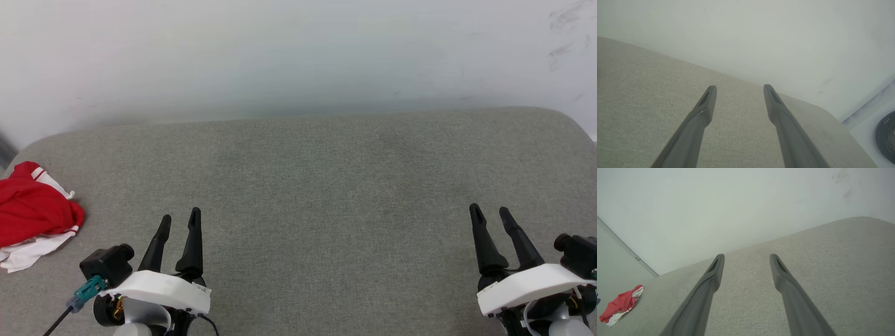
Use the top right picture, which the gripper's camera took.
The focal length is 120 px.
camera range to pixel <834, 126> - 524 mm
sensor-to-pixel <661, 51> distance - 559 mm
pixel <692, 147> distance to camera - 62 mm
Distance (pixel <749, 19>, pixel <692, 147>) - 568 mm
extra depth of pixel <749, 19> over pixel <631, 97> - 315 mm
viewer distance to pixel <775, 104> - 82 mm
pixel <769, 155> distance to camera - 248 mm
Euclidean pixel <631, 97>–pixel <834, 126> - 699 mm
